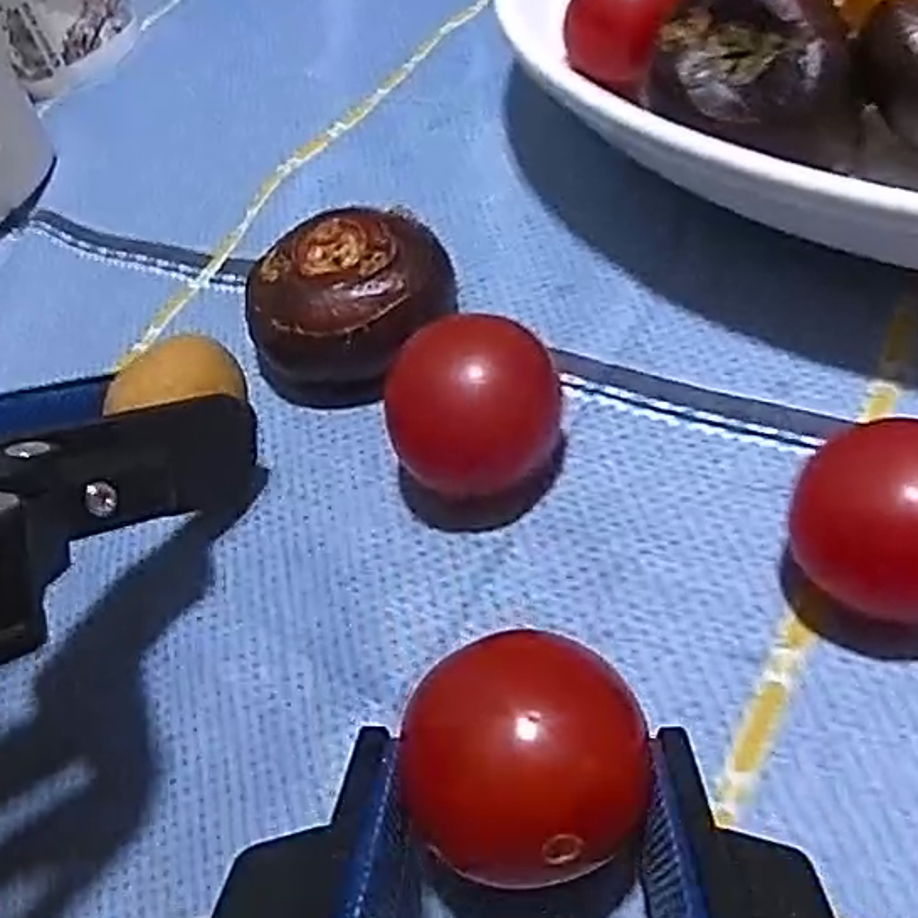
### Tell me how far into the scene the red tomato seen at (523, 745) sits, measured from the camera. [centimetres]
11.0 centimetres

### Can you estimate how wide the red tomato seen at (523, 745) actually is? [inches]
1.1 inches

